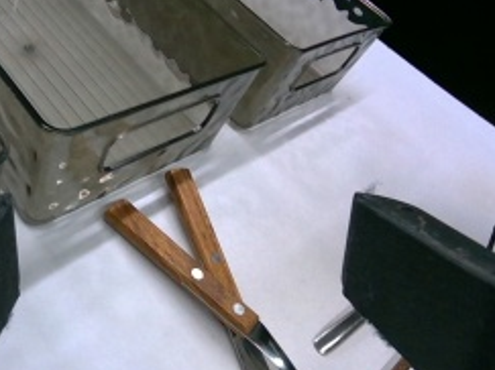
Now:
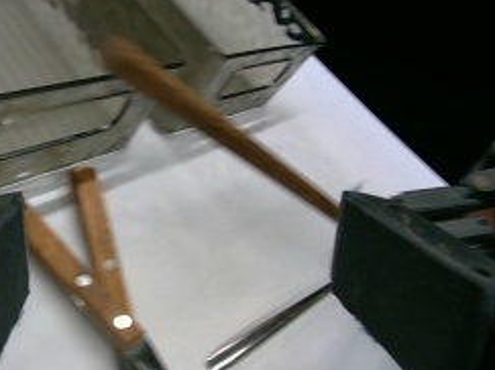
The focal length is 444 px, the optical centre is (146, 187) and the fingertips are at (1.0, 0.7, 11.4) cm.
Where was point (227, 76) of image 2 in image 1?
[300, 68]
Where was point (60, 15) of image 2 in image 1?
[132, 27]
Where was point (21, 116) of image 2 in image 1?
[132, 129]
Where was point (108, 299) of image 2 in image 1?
[222, 290]
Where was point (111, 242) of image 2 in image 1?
[213, 237]
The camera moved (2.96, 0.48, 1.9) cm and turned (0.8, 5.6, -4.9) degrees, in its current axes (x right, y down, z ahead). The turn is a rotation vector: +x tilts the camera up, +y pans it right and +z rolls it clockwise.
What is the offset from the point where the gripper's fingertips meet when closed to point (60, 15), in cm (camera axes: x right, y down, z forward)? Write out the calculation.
In image 1: (132, 27)
Lens distortion: small
With the camera's turn undone = (132, 27) rotated by (-0.8, -5.6, 4.9) degrees = (102, 31)
Shift in x = 102 - 60 = 42 px
Pixels from centre = 102 - 146 = -44 px
Depth = (focal length * move right - pixels from centre * move ahead) / shift = (444 * 2.96 - (-44) * 1.9) / 42 = (1314.24 - (-83.6)) / 42 = 1397.84 / 42 = 33.3 cm
Right of the camera = (x - centre x) * depth / focal length = (60 - 146) * 33.3 / 444 = -6.4 cm
Down from the camera = (y - centre y) * depth / focal length = (15 - 187) * 33.3 / 444 = -12.9 cm
From the fingertips = (right, down, depth) - fingertips = (-6.4, -12.9, 33.3) - (1.0, 0.7, 11.4) = (-7.4, -13.6, 21.9) cm
Between the fingers? no
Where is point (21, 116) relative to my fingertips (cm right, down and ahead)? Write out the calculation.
In image 1: (132, 129)
Lens distortion: small
With the camera's turn undone = (132, 129) rotated by (-0.8, -5.6, 4.9) degrees = (93, 132)
Shift in x = 93 - 21 = 72 px
Pixels from centre = 93 - 146 = -53 px
Depth = (focal length * move right - pixels from centre * move ahead) / shift = (444 * 2.96 - (-53) * 1.9) / 72 = (1314.24 - (-100.7)) / 72 = 1414.94 / 72 = 19.7 cm
Right of the camera = (x - centre x) * depth / focal length = (21 - 146) * 19.7 / 444 = -5.5 cm
Down from the camera = (y - centre y) * depth / focal length = (116 - 187) * 19.7 / 444 = -3.2 cm
From the fingertips = (right, down, depth) - fingertips = (-5.5, -3.2, 19.7) - (1.0, 0.7, 11.4) = (-6.5, -3.9, 8.3) cm
Between the fingers? no
